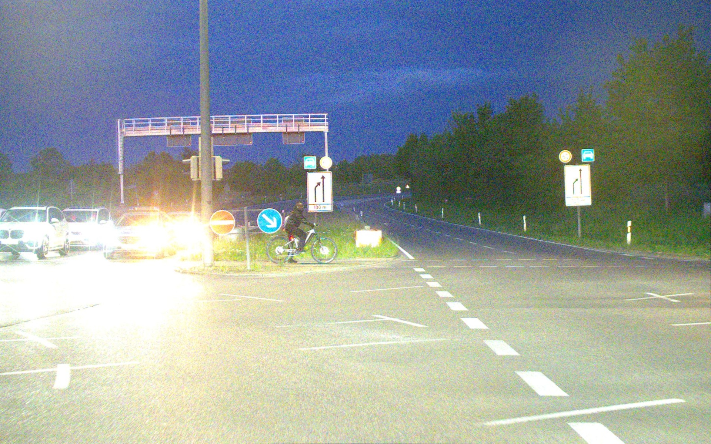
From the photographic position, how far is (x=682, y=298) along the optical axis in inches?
870

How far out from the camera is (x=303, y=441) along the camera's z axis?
8392mm

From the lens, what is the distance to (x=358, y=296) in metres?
22.4

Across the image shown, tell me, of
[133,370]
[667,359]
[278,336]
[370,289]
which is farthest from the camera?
[370,289]

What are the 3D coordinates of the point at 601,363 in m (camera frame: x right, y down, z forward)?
(2.51, 1.47, 12.82)

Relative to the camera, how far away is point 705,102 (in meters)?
59.9

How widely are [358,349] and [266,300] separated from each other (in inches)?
308

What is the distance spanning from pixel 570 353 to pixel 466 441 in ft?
18.0

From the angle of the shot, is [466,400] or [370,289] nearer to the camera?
[466,400]

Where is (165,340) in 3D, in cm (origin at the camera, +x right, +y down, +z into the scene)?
(-220, 143, 1488)

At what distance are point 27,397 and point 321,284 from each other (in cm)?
1562

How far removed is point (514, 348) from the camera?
46.6ft

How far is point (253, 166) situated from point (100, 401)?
2058 centimetres

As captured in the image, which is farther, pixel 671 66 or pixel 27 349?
pixel 671 66

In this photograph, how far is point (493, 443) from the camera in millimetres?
8496

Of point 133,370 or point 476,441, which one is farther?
point 133,370

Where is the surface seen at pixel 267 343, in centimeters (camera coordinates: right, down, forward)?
(-98, 145, 1462)

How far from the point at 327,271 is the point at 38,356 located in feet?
57.4

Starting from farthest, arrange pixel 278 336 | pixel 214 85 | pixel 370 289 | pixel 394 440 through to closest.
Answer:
1. pixel 214 85
2. pixel 370 289
3. pixel 278 336
4. pixel 394 440

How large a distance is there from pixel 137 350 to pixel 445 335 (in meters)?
3.96

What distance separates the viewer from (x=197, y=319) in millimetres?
17746

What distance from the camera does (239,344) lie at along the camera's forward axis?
14.5m

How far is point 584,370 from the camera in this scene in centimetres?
1228
